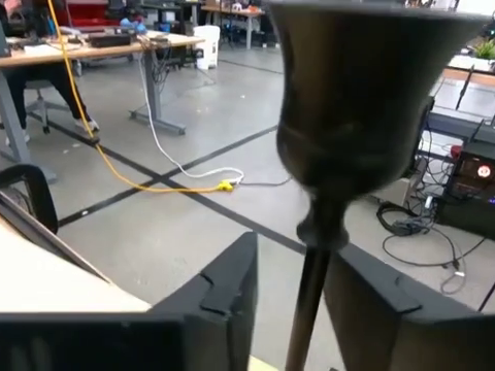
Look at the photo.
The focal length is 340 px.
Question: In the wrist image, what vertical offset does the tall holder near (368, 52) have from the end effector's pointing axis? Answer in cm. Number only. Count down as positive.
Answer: -5.7

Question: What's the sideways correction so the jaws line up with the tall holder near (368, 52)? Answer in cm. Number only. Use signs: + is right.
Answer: +0.7

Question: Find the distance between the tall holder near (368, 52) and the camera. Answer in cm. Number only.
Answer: 5.2

